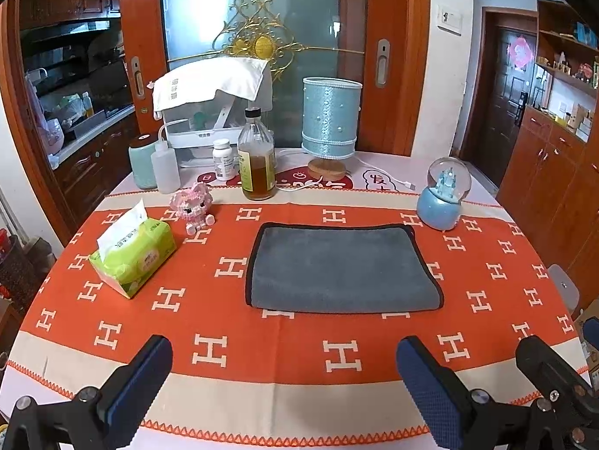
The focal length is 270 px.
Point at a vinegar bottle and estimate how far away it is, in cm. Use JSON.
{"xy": [255, 142], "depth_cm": 48.7}
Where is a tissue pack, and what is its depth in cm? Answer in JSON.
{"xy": [136, 255], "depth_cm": 38.0}
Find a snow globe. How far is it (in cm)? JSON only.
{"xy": [448, 188], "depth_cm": 45.4}
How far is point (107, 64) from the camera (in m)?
1.431
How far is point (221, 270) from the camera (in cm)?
43.4
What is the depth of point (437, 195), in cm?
46.6
